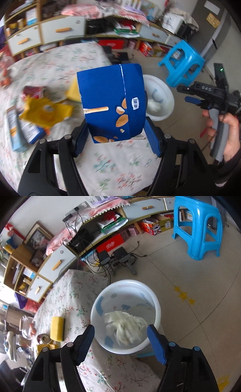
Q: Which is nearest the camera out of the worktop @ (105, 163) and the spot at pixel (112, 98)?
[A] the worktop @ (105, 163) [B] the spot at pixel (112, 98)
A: B
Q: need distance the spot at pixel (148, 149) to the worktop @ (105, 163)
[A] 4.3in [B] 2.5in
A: A
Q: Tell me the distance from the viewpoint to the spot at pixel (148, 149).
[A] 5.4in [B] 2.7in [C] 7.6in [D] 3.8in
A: C
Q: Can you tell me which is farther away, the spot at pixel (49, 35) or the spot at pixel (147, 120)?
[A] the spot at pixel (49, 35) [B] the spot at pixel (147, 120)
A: A
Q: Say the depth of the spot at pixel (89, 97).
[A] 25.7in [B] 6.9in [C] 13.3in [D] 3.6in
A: D
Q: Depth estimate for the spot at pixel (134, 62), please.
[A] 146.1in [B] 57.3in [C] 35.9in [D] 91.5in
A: C
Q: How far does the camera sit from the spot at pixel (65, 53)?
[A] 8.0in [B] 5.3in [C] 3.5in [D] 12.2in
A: D
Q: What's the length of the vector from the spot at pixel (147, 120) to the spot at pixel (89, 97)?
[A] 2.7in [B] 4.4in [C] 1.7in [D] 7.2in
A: A
